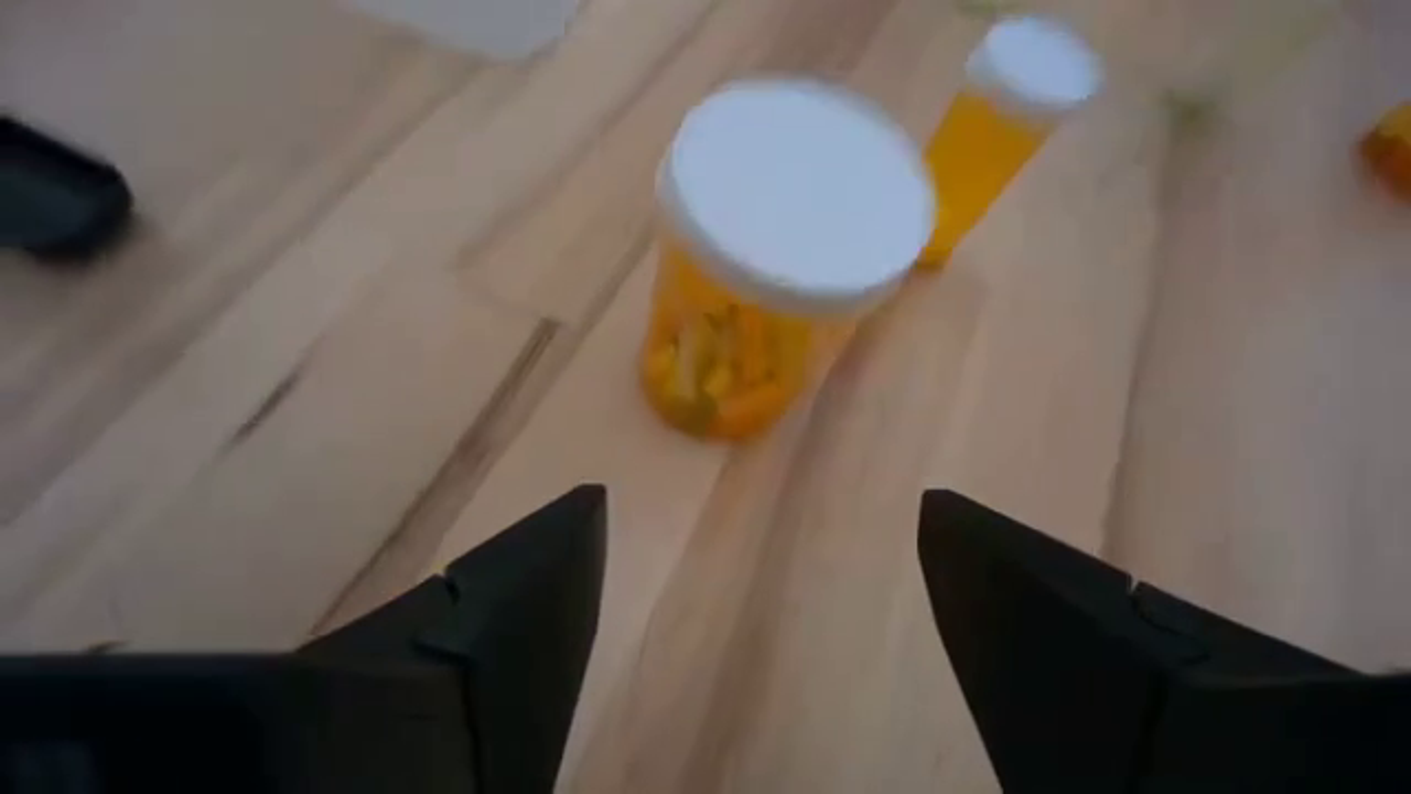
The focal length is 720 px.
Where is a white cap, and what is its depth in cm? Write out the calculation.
Pixel: (796, 197)
Edge pixels: (677, 135), (915, 254)
Apparent size = √((915 − 677)² + (254 − 135)²) = 266 px
True size ≈ 4.6 cm
Depth = focal length × true size ÷ apparent size = 720 × 4.6 ÷ 266 = 12.5 cm
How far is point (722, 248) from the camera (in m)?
0.115
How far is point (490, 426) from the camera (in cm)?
16.1
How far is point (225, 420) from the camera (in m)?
0.149
